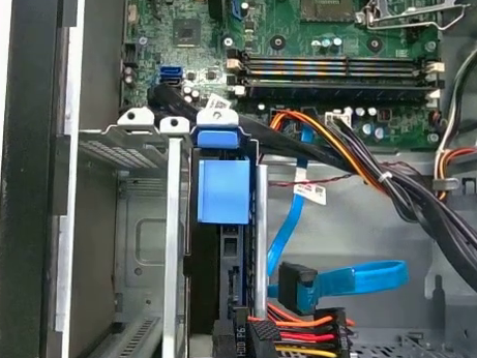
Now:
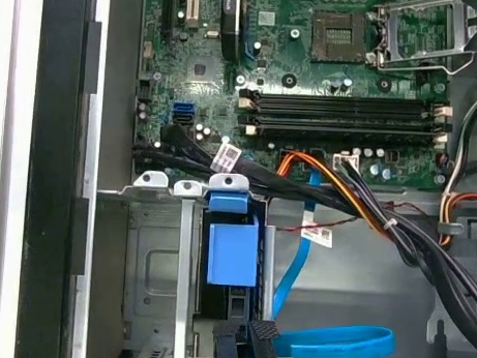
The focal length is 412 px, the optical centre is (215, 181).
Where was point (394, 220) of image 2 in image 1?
[389, 174]
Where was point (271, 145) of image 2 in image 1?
[261, 106]
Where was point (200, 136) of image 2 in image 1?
[188, 98]
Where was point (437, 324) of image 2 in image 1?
[435, 279]
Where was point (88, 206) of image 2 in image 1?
[70, 143]
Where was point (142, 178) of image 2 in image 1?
[126, 116]
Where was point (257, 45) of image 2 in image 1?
[244, 5]
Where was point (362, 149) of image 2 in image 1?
[354, 108]
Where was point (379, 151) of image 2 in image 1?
[371, 110]
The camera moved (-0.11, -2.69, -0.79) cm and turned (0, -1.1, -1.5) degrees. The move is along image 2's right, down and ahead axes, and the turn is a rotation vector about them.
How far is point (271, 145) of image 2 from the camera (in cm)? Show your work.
Match in image 1: (261, 106)
Lens distortion: small
With the camera's turn undone = (261, 106) rotated by (0, 1.1, 1.5) degrees = (271, 107)
Disparity in y = 107 - 145 = -38 px
Pixels from centre = 107 - 181 = -74 px
Depth = (focal length * move down - pixels from centre * move ahead) / disparity = (412 * (-2.69) - (-74) * (-0.79)) / (-38) = (-1108.28 - 58.46) / (-38) = -1166.74 / (-38) = 30.7 cm
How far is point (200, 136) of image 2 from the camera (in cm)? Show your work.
Match in image 1: (188, 98)
Lens distortion: small
With the camera's turn undone = (188, 98) rotated by (0, 1.1, 1.5) degrees = (198, 98)
Disparity in y = 98 - 136 = -38 px
Pixels from centre = 98 - 181 = -83 px
Depth = (focal length * move down - pixels from centre * move ahead) / disparity = (412 * (-2.69) - (-83) * (-0.79)) / (-38) = (-1108.28 - 65.57) / (-38) = -1173.85 / (-38) = 30.9 cm
